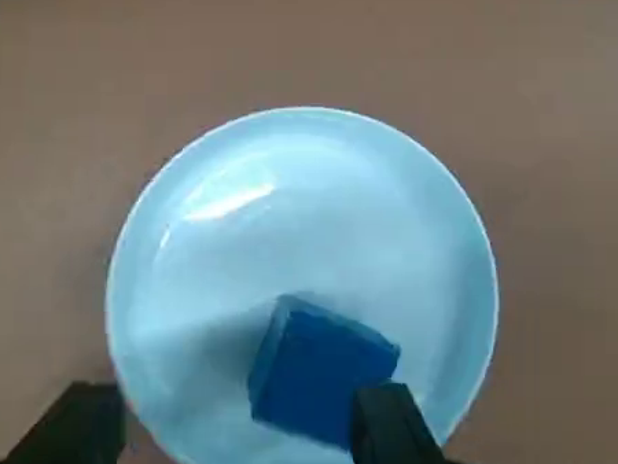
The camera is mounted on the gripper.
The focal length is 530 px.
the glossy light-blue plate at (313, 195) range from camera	266 millimeters
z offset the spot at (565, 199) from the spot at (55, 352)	49 millimeters
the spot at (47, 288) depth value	247 millimeters
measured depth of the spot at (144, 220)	241 millimeters
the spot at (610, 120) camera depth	301 millimeters
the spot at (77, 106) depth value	251 millimeters
